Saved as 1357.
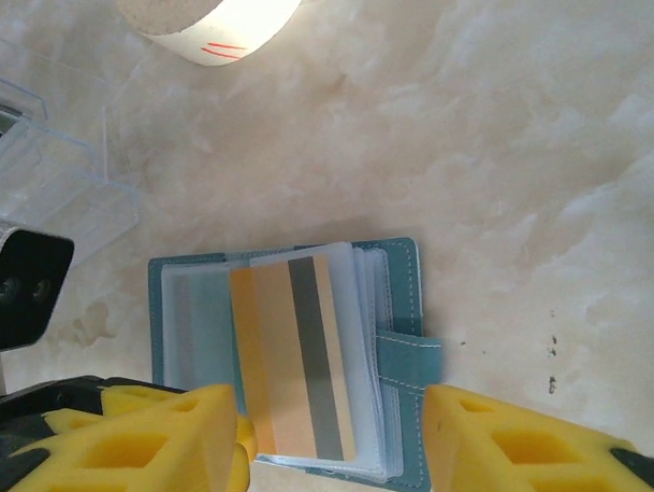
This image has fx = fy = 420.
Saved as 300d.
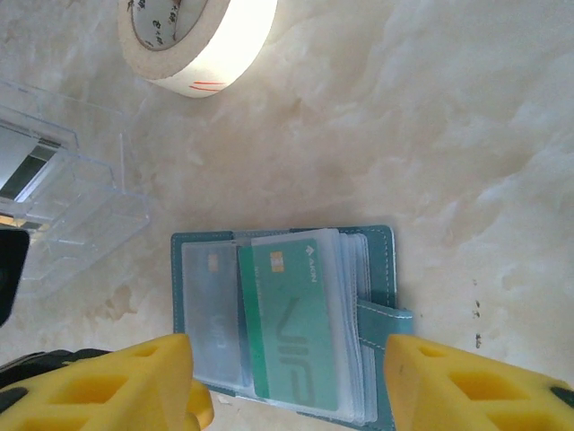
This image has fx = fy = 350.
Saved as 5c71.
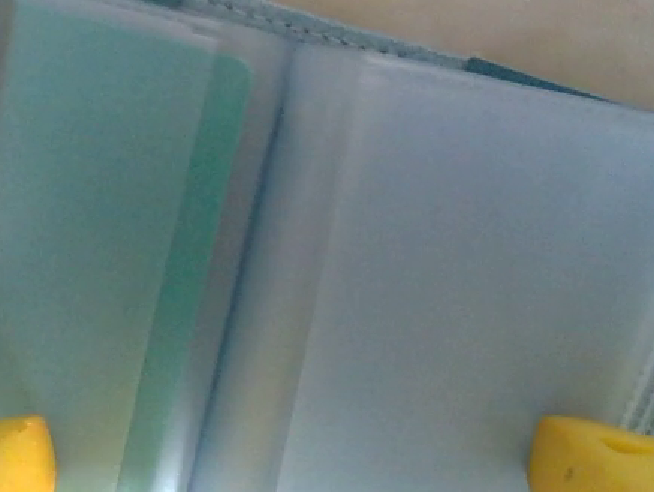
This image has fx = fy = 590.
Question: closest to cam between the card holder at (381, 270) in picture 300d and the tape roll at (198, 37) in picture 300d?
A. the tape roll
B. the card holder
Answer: B.

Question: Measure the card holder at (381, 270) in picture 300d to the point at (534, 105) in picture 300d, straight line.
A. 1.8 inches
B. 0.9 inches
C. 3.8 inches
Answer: C.

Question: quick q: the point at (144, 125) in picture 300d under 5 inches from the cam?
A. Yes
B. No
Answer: B.

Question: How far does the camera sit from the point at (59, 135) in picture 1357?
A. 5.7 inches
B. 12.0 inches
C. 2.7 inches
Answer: B.

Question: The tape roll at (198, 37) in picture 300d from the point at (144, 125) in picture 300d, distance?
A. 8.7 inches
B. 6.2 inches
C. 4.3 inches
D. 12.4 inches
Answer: C.

